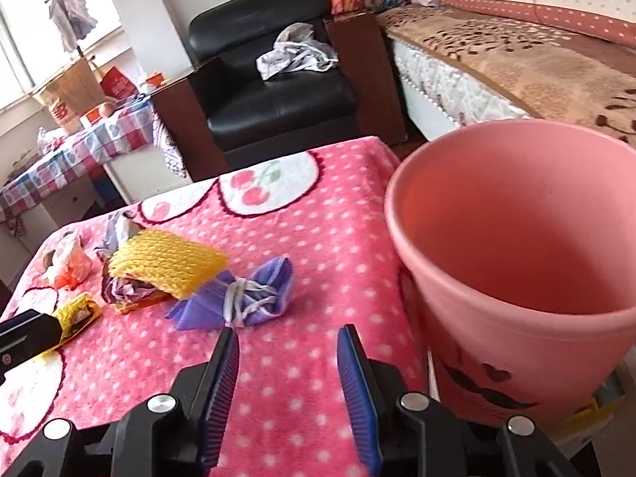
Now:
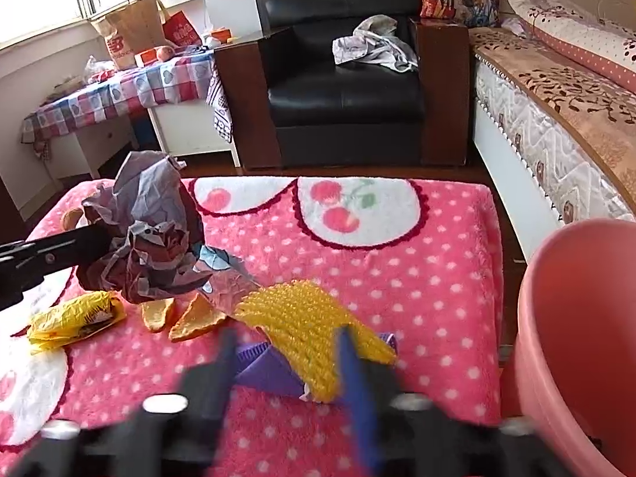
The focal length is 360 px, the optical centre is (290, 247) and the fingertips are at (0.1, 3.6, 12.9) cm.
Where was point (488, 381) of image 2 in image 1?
[376, 272]
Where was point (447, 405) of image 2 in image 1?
[341, 298]
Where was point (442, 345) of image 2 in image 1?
[337, 257]
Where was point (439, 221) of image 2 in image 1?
[332, 173]
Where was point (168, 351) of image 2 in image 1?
[135, 325]
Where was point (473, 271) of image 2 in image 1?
[360, 199]
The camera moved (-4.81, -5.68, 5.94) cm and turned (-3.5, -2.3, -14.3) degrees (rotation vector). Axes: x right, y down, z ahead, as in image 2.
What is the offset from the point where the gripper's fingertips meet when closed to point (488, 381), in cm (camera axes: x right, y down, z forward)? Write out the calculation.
In image 1: (376, 272)
Lens distortion: too large to triangulate
Depth by eye ≈ 16.4 cm
Right of the camera ≈ 10.8 cm
Down from the camera ≈ 7.3 cm
From the fingertips = (right, down, depth) − fingertips = (10.8, 7.3, 16.4) − (0.1, 3.6, 12.9) = (10.7, 3.7, 3.5) cm
Between the fingers? no
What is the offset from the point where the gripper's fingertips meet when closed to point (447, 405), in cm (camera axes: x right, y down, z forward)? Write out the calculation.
In image 1: (341, 298)
Lens distortion: too large to triangulate
Depth by eye ≈ 16.3 cm
Right of the camera ≈ 8.2 cm
Down from the camera ≈ 8.3 cm
From the fingertips = (right, down, depth) − fingertips = (8.2, 8.3, 16.3) − (0.1, 3.6, 12.9) = (8.1, 4.7, 3.4) cm
Between the fingers? no
